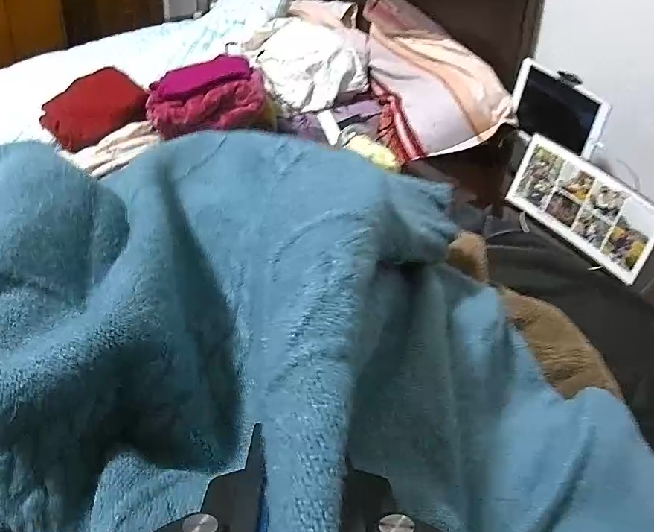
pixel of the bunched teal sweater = (159, 316)
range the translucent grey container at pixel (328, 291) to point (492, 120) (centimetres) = Not in this picture.
